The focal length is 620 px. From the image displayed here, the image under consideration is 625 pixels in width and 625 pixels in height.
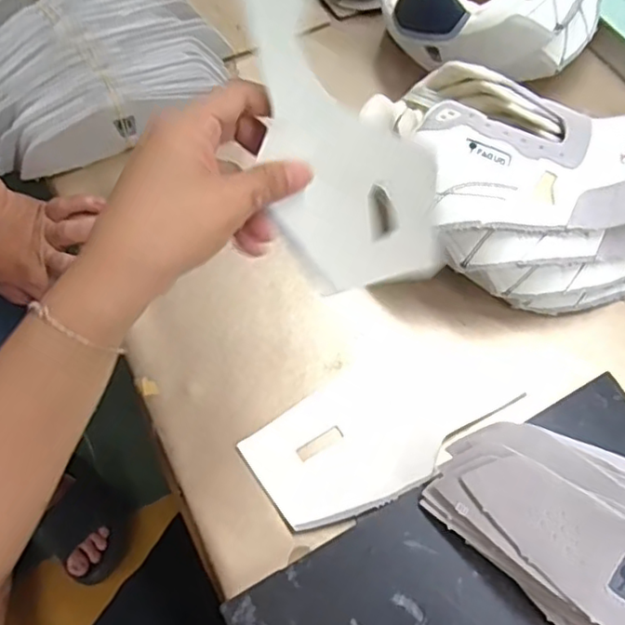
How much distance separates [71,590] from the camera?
1.025 meters

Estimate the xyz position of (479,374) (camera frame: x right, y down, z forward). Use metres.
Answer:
(0.124, 0.046, 0.455)

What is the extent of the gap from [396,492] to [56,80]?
437 millimetres

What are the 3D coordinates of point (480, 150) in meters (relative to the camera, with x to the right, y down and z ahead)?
(0.117, -0.113, 0.432)

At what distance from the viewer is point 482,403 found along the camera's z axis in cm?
44.2

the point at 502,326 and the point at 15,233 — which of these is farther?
the point at 15,233

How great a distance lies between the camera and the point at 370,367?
18.19 inches

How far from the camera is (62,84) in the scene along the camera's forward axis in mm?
538

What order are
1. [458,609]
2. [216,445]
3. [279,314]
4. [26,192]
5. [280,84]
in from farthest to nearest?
[26,192]
[279,314]
[216,445]
[458,609]
[280,84]

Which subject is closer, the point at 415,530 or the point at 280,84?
the point at 280,84

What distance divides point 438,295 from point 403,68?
27.6 cm

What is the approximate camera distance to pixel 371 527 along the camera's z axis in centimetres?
38.5

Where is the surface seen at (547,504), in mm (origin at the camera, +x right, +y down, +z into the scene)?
(129, 106, 334)

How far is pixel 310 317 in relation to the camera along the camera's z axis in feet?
1.577

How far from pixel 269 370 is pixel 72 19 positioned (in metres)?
0.366

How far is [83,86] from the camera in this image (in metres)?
0.532

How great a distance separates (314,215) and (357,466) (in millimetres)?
176

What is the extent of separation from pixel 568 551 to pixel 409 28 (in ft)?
1.472

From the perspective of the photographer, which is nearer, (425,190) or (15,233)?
(425,190)

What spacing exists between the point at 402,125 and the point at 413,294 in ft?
0.424

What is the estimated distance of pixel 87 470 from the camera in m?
1.063

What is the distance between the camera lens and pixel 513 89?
0.469 meters

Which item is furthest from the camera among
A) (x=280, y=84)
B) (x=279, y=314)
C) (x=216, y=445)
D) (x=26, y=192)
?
(x=26, y=192)
